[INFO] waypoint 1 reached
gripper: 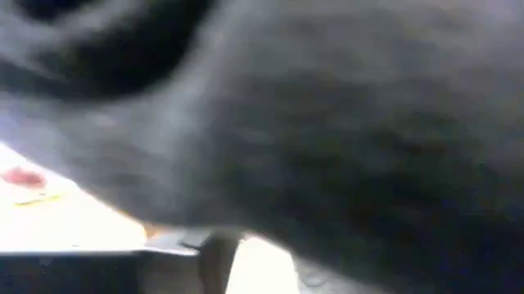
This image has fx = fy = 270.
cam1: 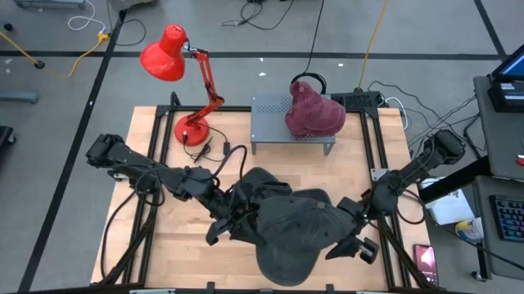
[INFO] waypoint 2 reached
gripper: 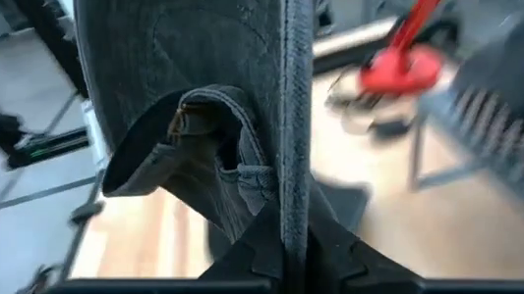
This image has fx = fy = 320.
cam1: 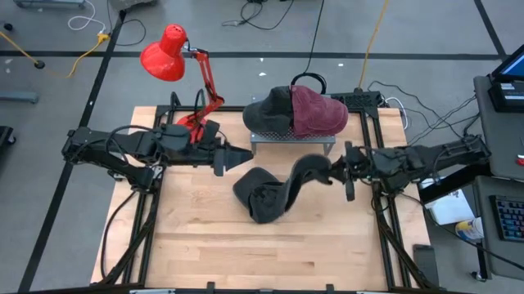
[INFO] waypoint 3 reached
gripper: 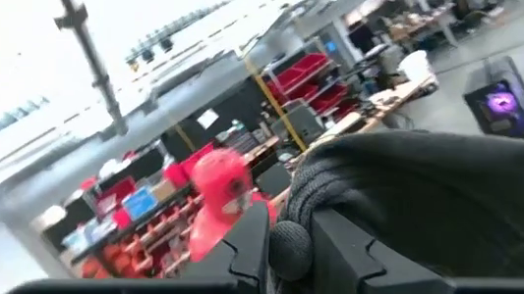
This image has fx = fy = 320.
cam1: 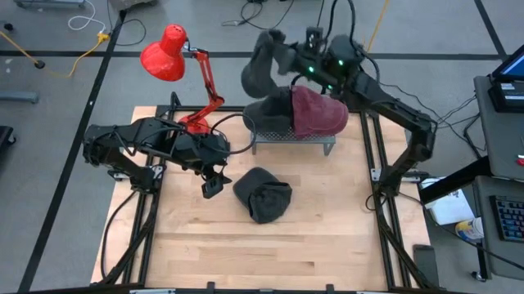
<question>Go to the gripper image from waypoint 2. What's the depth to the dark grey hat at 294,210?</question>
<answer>7.4 centimetres</answer>
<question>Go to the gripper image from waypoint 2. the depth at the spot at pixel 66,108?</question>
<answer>323.8 centimetres</answer>
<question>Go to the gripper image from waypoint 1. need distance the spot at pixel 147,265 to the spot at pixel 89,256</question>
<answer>0.7 centimetres</answer>
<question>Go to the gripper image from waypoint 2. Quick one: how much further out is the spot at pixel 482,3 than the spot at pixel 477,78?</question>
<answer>251.3 centimetres</answer>
